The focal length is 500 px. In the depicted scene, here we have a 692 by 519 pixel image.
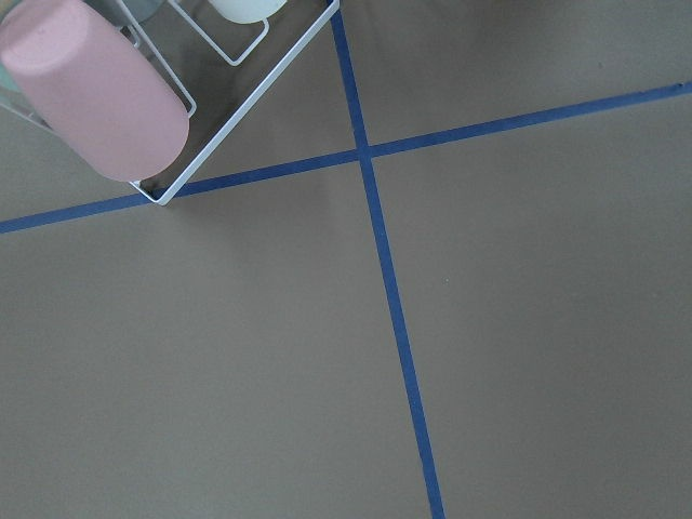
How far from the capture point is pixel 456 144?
1.344ft

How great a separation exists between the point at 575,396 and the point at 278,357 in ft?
0.780

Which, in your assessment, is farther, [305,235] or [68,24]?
[305,235]

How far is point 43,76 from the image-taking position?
258 mm

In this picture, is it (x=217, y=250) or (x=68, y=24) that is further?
(x=217, y=250)

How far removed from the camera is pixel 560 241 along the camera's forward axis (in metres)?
0.404

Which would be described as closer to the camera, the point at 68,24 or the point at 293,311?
the point at 68,24

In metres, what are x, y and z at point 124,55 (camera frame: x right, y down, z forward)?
(-0.127, -0.118, 0.287)

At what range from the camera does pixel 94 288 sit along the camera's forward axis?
408 mm

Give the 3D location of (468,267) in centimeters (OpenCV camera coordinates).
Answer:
(9.8, 0.4, 40.4)

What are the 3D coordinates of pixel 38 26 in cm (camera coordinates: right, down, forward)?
(-16.1, -12.3, 26.1)

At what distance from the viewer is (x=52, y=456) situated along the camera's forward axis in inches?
15.82

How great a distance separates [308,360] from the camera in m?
0.403

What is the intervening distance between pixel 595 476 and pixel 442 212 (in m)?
0.240

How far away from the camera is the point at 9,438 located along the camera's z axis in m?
0.403

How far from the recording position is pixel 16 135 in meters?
0.416

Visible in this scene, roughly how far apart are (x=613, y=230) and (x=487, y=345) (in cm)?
13.7

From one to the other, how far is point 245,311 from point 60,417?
0.172 meters

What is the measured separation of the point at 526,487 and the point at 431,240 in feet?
0.681

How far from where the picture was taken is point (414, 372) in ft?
1.315

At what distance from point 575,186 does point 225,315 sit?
0.301 m
